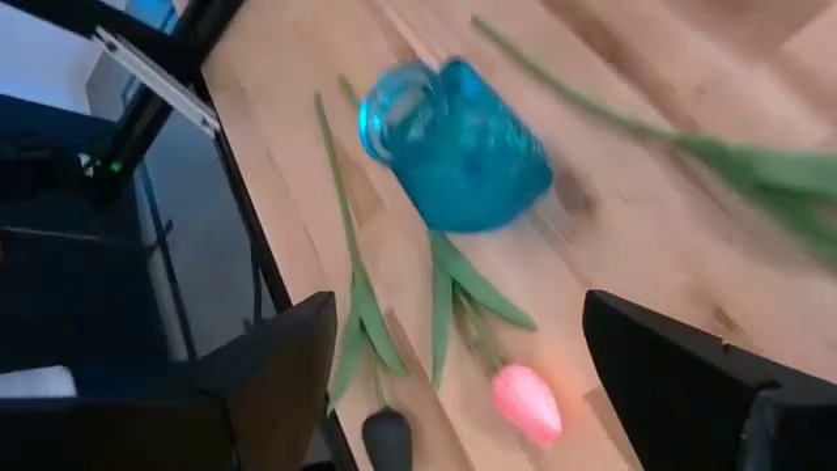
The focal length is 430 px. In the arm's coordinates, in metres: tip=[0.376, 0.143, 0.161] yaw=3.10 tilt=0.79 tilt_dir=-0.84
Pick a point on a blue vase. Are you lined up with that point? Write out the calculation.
Blue vase: at (457, 144)
Spot straight below the gripper: (613, 309)
Offset right in the image ≈ -0.037 m
Offset up in the image ≈ 0.073 m
Image right, in the arm's axes = (cos(yaw), sin(yaw)) = (cos(3.10), sin(3.10)) = (-0.999, 0.042)
Image up, in the arm's axes = (-sin(yaw), cos(yaw)) = (-0.042, -0.999)
Move = offset right × image right + offset up × image up = -0.037 × (-0.999, 0.042) + 0.073 × (-0.042, -0.999) = (0.034, -0.074) m
Target = tip + move = (0.376, 0.143) + (0.034, -0.074) = (0.410, 0.069) m
Length of the move = √(0.034² + (-0.074)²) = 0.081 m
Lined up (within 0.02 m)? 0.081 ≥ 0.02, so no
